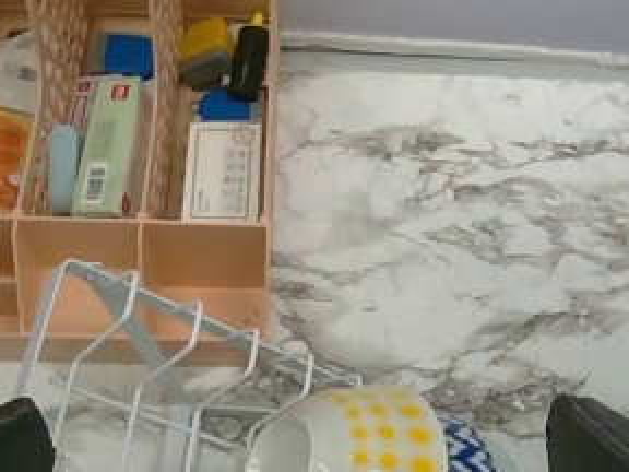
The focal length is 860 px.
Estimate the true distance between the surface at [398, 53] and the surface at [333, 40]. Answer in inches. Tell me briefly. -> Somewhere around 2.3 inches.
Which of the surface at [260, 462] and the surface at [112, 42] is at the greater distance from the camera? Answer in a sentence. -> It would be the surface at [112, 42].
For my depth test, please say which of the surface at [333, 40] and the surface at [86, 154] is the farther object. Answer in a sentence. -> It would be the surface at [333, 40].
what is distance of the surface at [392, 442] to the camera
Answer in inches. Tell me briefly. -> 15.3 inches from the camera.
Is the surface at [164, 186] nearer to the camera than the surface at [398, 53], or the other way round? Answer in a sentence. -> The surface at [164, 186] sits closer.
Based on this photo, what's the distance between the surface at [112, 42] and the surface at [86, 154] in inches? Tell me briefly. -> Approximately 6.1 inches.
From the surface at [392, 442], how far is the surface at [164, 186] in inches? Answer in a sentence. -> It comes to 12.5 inches.
